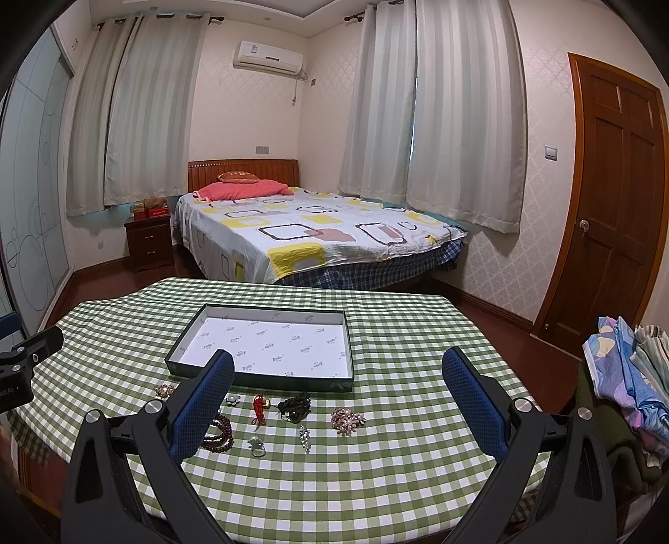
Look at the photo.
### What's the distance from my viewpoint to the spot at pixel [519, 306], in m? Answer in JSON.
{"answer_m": 1.46}

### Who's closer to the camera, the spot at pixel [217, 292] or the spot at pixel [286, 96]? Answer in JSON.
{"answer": "spot at pixel [217, 292]"}

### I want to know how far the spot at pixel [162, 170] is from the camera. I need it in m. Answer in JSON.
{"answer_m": 1.87}

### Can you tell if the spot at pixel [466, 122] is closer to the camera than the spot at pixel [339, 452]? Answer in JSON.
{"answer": false}

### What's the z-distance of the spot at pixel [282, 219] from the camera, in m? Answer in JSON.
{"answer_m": 1.25}

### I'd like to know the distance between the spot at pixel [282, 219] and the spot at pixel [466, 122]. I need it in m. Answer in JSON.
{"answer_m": 1.37}

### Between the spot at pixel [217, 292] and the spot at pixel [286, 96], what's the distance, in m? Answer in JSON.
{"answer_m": 2.94}

